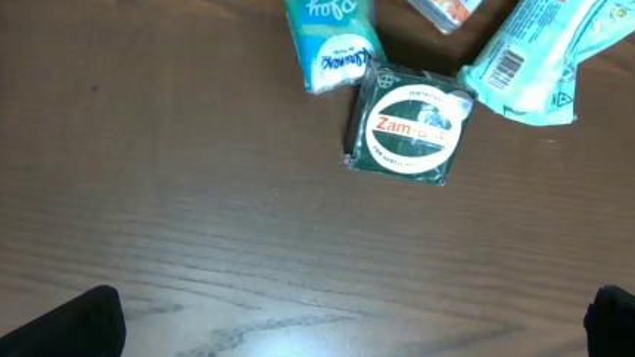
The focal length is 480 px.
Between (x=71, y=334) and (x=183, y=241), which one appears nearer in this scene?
(x=71, y=334)

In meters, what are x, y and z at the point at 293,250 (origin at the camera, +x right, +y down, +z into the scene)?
(-0.014, 0.045, 0.311)

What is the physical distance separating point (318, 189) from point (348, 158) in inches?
1.36

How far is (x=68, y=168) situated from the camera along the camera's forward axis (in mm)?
300

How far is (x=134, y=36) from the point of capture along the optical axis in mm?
296

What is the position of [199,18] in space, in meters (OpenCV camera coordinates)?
(-0.073, -0.100, 0.297)

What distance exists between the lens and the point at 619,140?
0.318 meters

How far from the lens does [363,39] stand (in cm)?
26.8

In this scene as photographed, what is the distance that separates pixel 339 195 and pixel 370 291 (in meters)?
0.066

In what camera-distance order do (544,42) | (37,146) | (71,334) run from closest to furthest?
(71,334)
(544,42)
(37,146)

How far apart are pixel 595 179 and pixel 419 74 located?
0.519 ft

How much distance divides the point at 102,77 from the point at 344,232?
0.582ft

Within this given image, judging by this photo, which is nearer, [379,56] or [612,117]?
[379,56]

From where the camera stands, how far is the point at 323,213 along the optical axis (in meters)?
0.310

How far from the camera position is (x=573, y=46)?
0.895 feet

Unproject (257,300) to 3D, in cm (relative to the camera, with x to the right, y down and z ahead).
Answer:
(-3.7, 7.6, 31.2)

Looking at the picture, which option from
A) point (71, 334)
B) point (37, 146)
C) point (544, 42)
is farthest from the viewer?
point (37, 146)

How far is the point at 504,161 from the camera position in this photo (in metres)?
0.314

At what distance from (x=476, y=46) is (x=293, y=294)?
0.202 metres

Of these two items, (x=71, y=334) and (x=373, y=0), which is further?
(x=373, y=0)

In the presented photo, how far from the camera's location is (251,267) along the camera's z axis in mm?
311

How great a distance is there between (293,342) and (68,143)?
0.186 m

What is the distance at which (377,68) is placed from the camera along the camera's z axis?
0.864ft
